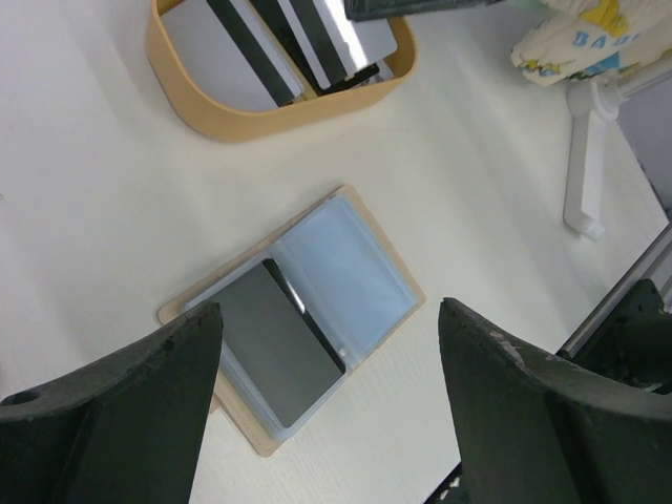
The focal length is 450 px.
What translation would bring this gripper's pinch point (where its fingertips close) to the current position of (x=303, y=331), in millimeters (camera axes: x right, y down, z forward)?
(-17, 29, 125)

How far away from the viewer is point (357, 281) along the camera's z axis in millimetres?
304

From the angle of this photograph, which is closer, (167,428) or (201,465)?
(167,428)

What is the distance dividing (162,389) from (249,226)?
0.198 meters

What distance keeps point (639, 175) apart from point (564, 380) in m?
0.603

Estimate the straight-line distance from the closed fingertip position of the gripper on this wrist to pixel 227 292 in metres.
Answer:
0.122

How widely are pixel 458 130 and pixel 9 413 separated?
405 millimetres

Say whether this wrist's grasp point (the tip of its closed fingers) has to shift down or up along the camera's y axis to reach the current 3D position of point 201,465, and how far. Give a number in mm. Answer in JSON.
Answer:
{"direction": "down", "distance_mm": 95}

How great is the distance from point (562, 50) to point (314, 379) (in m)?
0.350

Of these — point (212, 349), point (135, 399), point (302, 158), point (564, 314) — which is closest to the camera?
point (135, 399)

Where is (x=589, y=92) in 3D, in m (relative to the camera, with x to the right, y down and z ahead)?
(0.283, -0.178, 0.503)

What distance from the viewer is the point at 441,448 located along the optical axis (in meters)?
0.317

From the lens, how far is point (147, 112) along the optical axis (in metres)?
0.273

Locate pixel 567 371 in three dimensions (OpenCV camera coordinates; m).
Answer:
(0.045, 0.023, 0.087)

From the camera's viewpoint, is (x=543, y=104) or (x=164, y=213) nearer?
(x=164, y=213)

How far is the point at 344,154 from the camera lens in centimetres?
34.0

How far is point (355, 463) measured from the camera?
0.283m

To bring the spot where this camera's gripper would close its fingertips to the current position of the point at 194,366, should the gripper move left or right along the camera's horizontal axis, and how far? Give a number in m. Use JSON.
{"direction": "left", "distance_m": 0.034}

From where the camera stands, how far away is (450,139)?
40.3 cm

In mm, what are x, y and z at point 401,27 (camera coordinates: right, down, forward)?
(50, -170, 343)

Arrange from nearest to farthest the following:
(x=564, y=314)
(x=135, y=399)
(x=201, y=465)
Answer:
(x=135, y=399) → (x=201, y=465) → (x=564, y=314)

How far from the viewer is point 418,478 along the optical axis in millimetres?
302

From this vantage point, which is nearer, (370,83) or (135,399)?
(135,399)

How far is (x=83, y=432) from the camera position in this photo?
2.59 inches

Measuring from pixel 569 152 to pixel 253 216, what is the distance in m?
0.381

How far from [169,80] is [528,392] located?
25.8cm

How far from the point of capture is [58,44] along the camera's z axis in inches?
10.12
